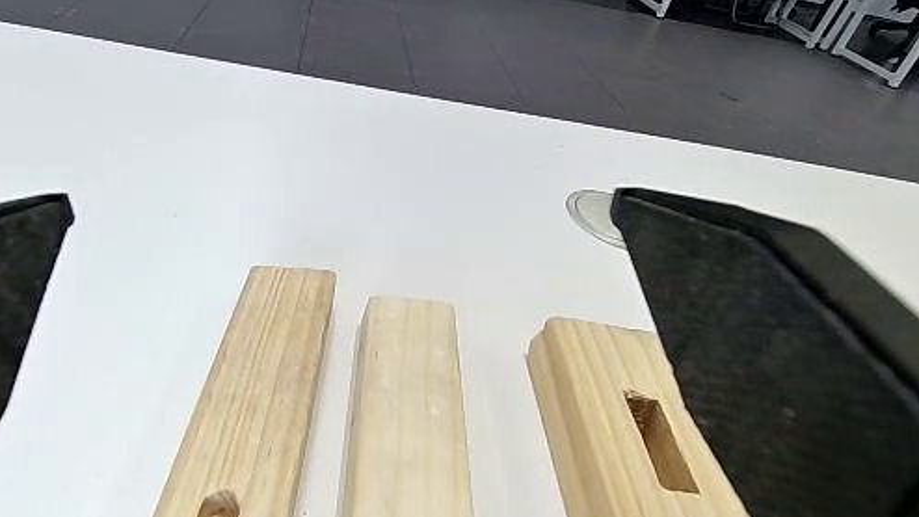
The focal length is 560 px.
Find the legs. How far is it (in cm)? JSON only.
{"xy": [400, 452], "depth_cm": 18.5}
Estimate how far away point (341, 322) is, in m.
0.252
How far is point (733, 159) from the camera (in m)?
0.503
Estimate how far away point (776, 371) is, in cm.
6.1
